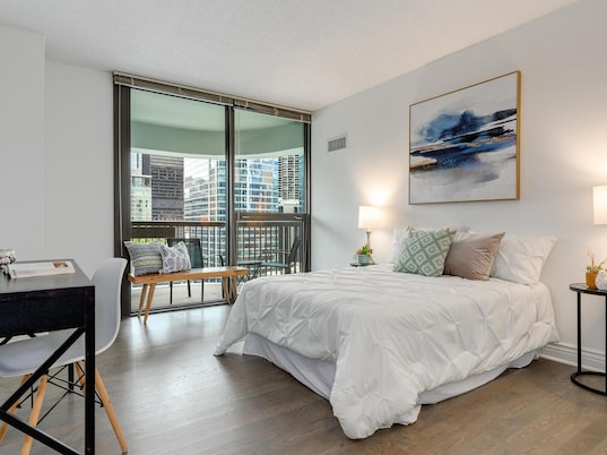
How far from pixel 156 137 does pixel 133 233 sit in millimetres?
1179

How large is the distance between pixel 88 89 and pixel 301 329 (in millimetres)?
3456

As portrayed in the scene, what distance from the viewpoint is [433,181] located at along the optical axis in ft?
12.9

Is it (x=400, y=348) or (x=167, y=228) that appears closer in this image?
(x=400, y=348)

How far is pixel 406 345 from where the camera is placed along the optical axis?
208 centimetres

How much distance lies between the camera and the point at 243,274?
15.1ft

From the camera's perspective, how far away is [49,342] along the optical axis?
1.69 meters

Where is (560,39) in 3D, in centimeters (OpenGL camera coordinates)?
(195, 144, -304)

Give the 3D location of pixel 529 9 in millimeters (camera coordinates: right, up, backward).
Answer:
(1710, 1653, -3010)

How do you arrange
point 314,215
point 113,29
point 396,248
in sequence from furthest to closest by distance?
point 314,215 → point 396,248 → point 113,29

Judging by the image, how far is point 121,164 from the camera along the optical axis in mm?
4141

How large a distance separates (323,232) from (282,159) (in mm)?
1219

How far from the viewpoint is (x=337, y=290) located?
2.58 meters

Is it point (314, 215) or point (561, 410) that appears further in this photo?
point (314, 215)

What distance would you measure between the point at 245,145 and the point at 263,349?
302cm

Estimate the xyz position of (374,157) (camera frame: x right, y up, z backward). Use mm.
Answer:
(844, 831, -4618)

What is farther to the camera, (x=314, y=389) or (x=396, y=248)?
(x=396, y=248)

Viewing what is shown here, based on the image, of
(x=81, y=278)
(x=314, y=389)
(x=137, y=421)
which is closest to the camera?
(x=81, y=278)

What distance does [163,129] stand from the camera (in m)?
4.52

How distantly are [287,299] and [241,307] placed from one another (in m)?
0.54

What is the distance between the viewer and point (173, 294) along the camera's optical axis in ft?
16.2

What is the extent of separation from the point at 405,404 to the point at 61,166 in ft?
12.6

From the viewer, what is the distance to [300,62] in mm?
3854
